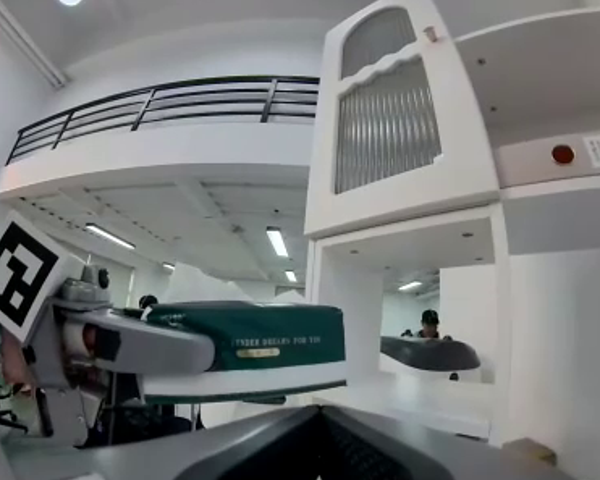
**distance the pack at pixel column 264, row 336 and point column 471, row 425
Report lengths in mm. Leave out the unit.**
237

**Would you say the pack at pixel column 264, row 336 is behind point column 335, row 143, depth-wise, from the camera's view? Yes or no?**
No

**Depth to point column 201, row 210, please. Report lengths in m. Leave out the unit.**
3.18

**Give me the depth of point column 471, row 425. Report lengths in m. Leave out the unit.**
0.17

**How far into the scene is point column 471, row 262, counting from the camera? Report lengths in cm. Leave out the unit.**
39

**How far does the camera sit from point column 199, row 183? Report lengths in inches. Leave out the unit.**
111

